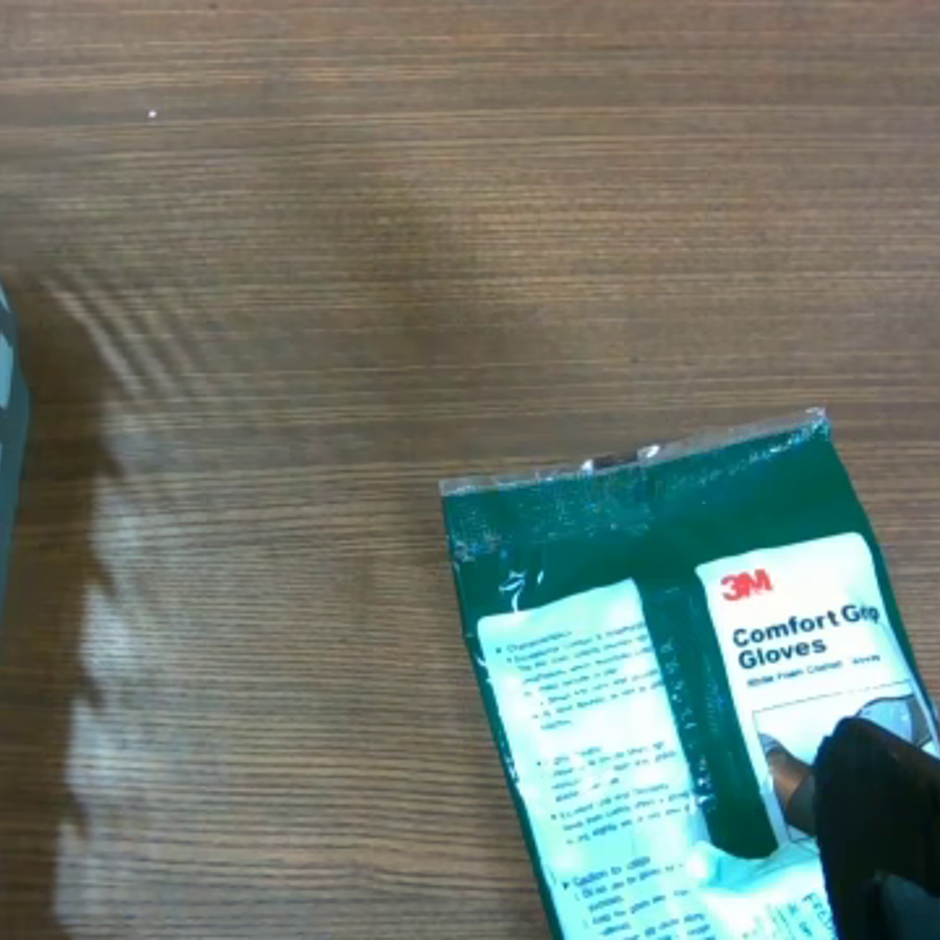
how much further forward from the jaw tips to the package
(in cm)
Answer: 14
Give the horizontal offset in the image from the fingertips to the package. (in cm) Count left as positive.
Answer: -9
